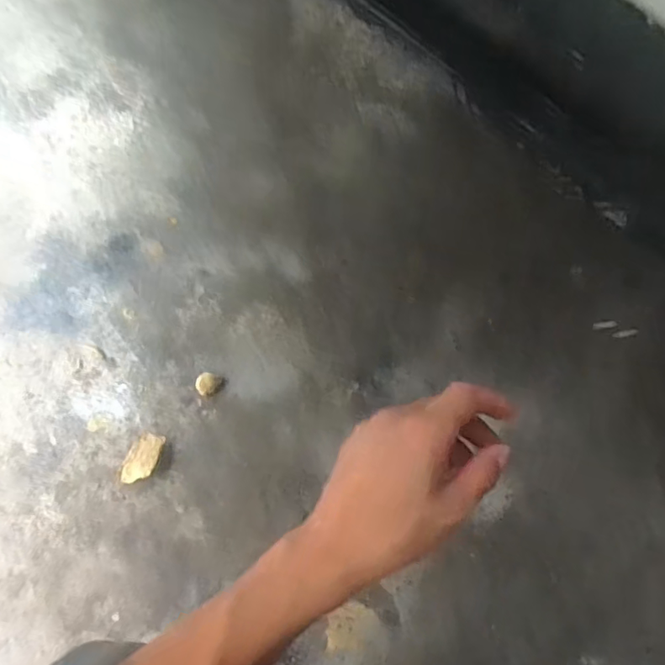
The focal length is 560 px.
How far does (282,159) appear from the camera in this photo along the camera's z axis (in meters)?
0.81

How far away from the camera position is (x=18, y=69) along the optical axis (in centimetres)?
82.7

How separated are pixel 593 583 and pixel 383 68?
29.35 inches

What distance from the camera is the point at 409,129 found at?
32.58 inches

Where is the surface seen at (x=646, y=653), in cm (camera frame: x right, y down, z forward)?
(36.9, 38.1, 61.3)

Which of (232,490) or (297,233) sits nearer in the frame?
(232,490)

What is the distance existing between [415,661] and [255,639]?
445mm

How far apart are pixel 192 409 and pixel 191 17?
1.928ft

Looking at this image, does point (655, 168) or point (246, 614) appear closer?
point (246, 614)

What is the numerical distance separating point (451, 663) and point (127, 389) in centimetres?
50.9

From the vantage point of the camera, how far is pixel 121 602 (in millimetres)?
599

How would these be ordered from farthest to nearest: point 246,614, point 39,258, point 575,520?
point 39,258 → point 575,520 → point 246,614

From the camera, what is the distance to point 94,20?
870 millimetres

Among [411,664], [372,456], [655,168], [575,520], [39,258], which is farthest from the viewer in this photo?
[39,258]

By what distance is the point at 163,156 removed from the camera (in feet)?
2.63

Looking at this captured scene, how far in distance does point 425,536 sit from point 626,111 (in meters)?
0.34

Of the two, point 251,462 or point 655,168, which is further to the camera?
point 251,462

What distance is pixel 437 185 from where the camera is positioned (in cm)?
80.4

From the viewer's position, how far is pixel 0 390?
0.67m

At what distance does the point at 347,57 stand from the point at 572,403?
0.58 m

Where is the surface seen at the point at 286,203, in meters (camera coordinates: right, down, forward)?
(-0.065, -0.164, 0.794)

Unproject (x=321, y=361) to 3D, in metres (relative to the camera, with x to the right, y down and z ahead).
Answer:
(-0.016, 0.046, 0.718)

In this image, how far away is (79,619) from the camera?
590 millimetres
